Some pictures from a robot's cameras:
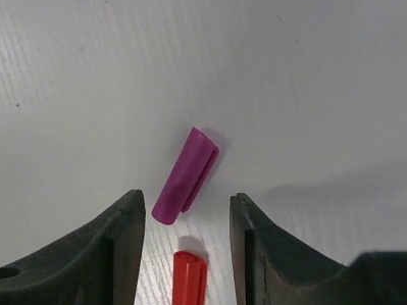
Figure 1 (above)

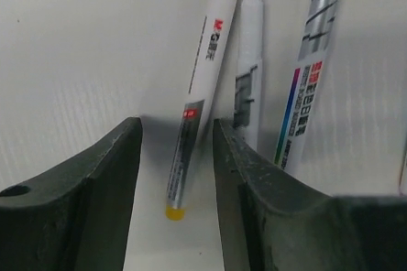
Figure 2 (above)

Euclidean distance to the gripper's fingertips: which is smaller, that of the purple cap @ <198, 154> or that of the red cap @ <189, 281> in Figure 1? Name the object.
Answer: the purple cap
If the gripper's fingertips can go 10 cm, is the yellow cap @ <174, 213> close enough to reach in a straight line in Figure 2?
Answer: yes
